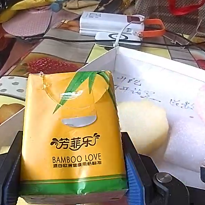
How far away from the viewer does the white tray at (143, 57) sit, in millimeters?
288 mm.
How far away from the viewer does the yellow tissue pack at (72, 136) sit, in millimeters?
99 mm.
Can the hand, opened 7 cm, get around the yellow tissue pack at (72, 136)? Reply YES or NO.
YES.
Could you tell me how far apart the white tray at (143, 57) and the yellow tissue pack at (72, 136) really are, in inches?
8.9 in.
